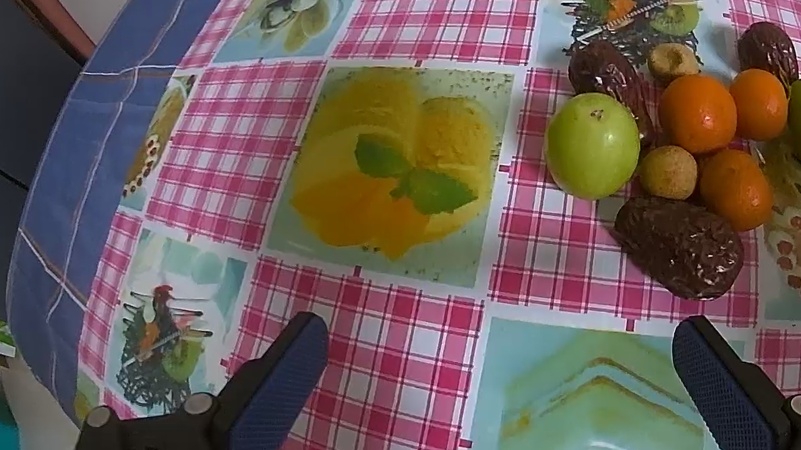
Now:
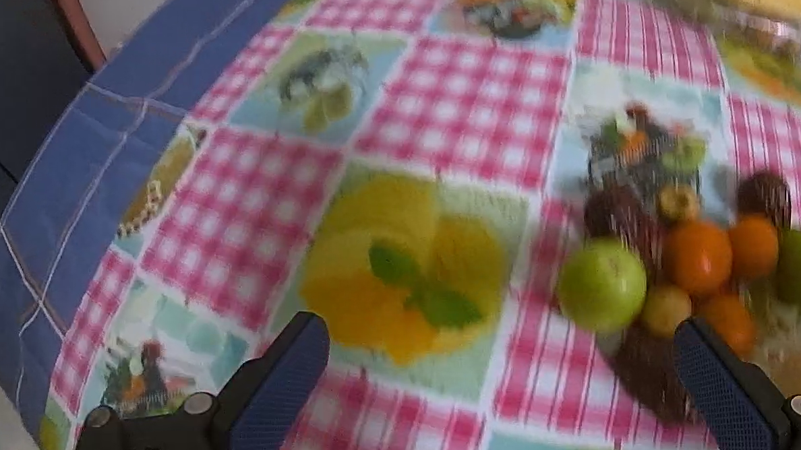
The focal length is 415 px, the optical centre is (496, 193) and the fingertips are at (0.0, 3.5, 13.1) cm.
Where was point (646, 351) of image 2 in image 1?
[650, 217]
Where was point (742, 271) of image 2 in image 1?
[750, 128]
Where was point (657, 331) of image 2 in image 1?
[660, 193]
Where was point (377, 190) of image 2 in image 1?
[359, 90]
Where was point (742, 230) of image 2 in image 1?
[744, 81]
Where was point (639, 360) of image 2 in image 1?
[643, 224]
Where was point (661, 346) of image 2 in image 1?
[665, 207]
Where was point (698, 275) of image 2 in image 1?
[699, 130]
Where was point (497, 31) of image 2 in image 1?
out of view
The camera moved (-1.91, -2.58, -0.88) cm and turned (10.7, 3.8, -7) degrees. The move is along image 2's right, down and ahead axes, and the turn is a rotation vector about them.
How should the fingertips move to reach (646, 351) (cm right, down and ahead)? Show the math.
Same point in image 1: (650, 217)
Lens distortion: too large to triangulate
Depth by eye: about 16.6 cm
Right of the camera: about 6.6 cm
Down from the camera: about 7.0 cm
Offset = (right, down, depth) - fingertips = (6.6, 7.0, 16.6) - (0.0, 3.5, 13.1) = (6.6, 3.5, 3.5) cm
If I closed now, would that point be between the fingertips? no
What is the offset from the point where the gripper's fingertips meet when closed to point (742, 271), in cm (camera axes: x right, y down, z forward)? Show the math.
Same point in image 1: (750, 128)
Lens distortion: too large to triangulate
Depth by eye: about 19.0 cm
Right of the camera: about 13.1 cm
Down from the camera: about 4.2 cm
Offset = (right, down, depth) - fingertips = (13.1, 4.2, 19.0) - (0.0, 3.5, 13.1) = (13.1, 0.7, 5.9) cm
If I closed now, would that point be between the fingertips? no
